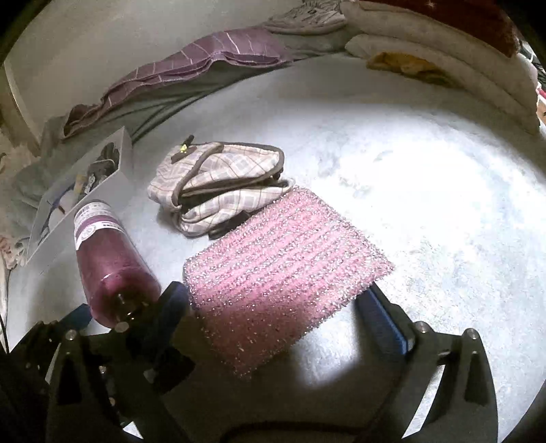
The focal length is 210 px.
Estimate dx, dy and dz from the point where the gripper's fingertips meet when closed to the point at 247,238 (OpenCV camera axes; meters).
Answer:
(-0.016, -0.028, 0.001)

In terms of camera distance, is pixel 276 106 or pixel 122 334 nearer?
pixel 122 334

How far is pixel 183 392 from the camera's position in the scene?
0.291 ft

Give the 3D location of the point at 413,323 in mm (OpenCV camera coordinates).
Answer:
(59, 41, 64)

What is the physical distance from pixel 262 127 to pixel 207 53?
12.13 inches

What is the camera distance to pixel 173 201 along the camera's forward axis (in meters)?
0.13

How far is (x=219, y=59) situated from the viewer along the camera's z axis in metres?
0.33

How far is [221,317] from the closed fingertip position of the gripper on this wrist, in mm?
41

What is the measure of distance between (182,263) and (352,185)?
142mm

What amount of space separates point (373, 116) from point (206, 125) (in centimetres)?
23.7

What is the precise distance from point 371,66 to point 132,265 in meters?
0.55

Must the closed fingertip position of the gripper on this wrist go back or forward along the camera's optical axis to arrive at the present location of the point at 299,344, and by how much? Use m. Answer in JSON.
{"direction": "back", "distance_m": 0.032}

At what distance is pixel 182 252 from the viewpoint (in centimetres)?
15.3

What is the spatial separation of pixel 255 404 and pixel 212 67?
53.1cm

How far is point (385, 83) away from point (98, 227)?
460mm

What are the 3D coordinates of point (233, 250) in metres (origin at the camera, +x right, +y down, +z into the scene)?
(-0.023, 0.016, 0.127)

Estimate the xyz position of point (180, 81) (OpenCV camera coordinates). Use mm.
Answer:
(-189, -298, 333)

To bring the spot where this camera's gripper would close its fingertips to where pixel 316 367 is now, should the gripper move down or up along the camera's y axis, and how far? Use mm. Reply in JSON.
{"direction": "down", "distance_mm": 36}

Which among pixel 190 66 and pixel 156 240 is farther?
pixel 190 66

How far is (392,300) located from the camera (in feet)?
0.32

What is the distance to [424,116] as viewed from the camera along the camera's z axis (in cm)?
19.1

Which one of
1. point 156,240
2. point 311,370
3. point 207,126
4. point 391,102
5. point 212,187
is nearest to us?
point 311,370

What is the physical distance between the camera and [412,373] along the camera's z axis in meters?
0.04

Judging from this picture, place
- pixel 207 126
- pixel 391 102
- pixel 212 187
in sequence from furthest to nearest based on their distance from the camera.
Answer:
pixel 207 126 → pixel 391 102 → pixel 212 187

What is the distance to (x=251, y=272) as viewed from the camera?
0.12 metres

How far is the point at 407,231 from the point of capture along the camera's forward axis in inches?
4.62

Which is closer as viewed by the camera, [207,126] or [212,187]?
[212,187]
